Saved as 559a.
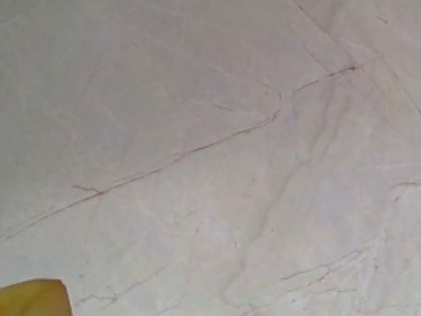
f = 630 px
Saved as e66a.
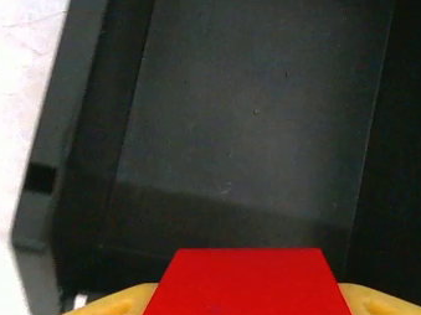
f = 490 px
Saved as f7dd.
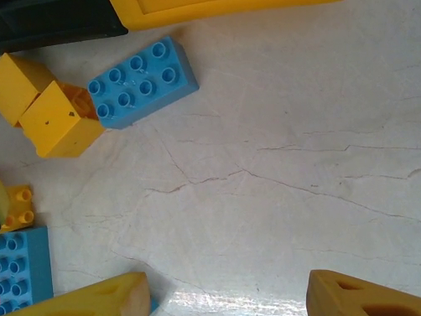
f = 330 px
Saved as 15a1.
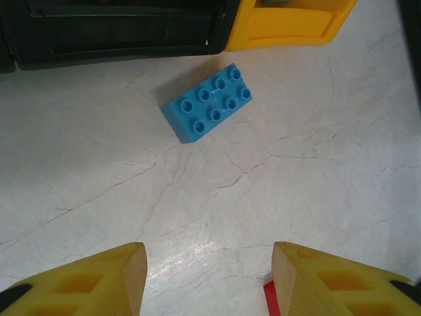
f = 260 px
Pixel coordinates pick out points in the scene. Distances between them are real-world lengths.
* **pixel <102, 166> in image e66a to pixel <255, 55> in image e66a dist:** 0.077m
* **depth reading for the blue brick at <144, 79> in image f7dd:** 0.195m
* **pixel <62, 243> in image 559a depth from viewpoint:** 0.175m
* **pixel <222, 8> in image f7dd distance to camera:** 0.170m
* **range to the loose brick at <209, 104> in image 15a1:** 0.185m
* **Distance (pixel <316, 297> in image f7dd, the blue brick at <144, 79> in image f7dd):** 0.153m
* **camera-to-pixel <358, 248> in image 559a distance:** 0.212m
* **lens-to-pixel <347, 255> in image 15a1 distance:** 0.296m
